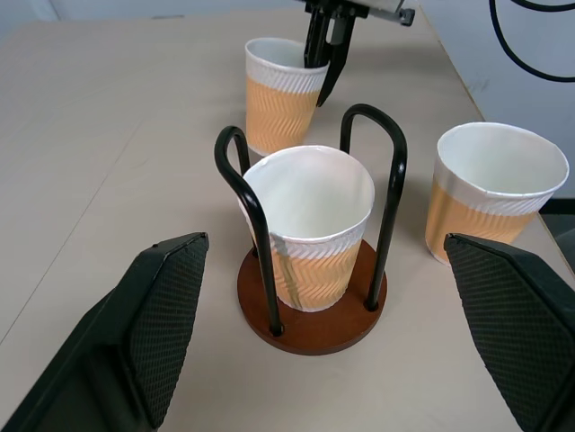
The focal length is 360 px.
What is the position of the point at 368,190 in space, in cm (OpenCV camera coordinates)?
(4.4, -1.5, 19.1)

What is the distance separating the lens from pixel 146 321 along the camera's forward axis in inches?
2.55

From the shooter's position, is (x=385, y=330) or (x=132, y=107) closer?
(x=385, y=330)

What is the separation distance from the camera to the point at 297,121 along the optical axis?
304mm

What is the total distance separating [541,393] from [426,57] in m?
0.495

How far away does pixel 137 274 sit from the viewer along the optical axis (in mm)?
70

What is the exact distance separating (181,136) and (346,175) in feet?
0.800

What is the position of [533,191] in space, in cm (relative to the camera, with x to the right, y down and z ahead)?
(16.1, -1.8, 22.9)

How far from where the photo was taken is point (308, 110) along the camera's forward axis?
11.84 inches

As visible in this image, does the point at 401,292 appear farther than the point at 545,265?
Yes

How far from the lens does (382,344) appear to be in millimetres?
225

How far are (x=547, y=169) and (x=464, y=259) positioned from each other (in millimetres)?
177

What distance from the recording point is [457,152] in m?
0.256

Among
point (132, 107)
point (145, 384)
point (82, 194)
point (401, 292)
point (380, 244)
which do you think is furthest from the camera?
point (132, 107)

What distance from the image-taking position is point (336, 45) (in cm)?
28.5

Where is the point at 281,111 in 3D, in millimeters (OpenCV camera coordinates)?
(-5, -89, 293)

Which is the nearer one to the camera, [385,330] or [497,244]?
[497,244]

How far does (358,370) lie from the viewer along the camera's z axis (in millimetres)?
216

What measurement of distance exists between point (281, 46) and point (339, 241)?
0.705ft

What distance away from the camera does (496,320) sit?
0.078 m

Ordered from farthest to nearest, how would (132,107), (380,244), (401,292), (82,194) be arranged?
(132,107) → (82,194) → (401,292) → (380,244)

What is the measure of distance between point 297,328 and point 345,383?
1.72 inches

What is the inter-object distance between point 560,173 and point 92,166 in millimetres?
401
